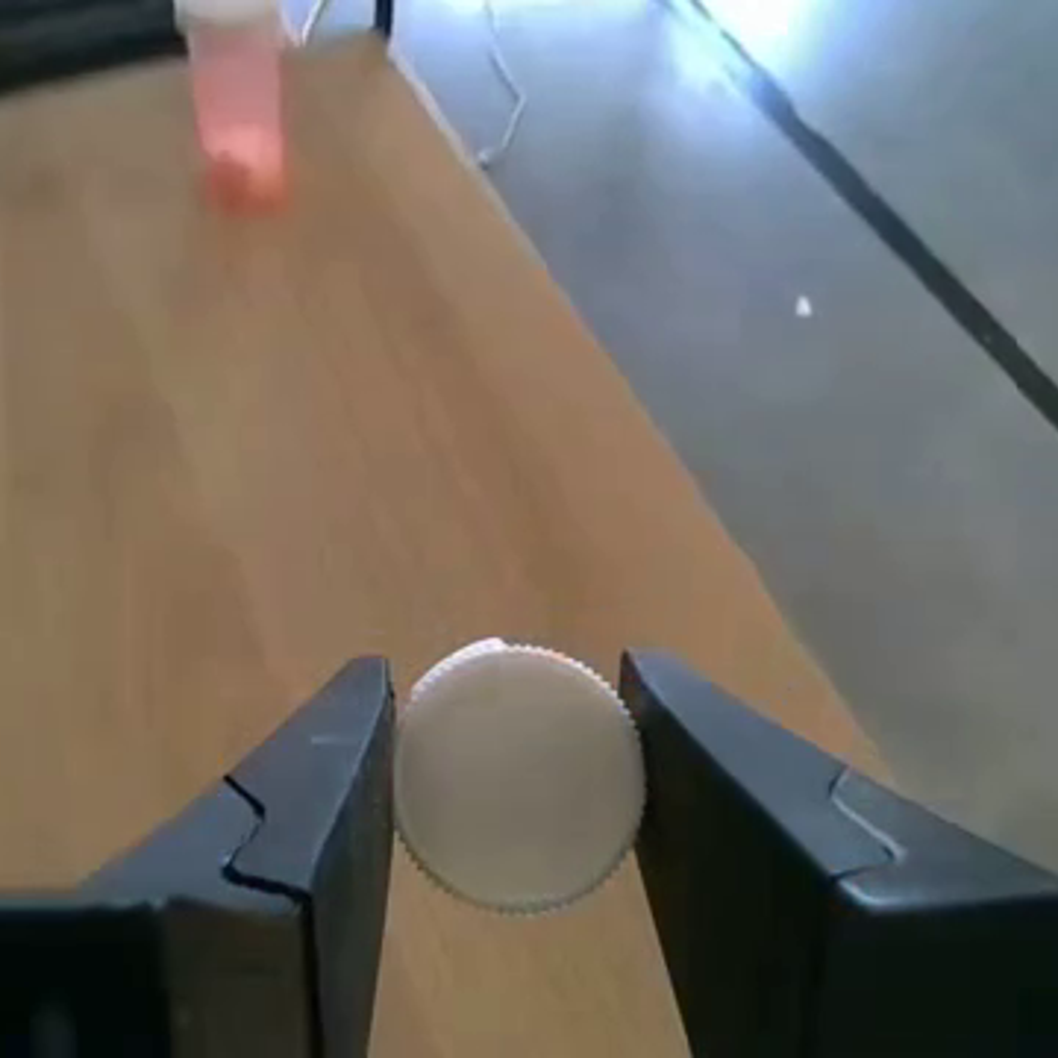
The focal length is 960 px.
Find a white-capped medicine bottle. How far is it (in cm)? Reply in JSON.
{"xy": [518, 771], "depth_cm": 9.3}
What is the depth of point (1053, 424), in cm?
156.7
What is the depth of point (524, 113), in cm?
184.4
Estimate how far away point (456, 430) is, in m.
0.254
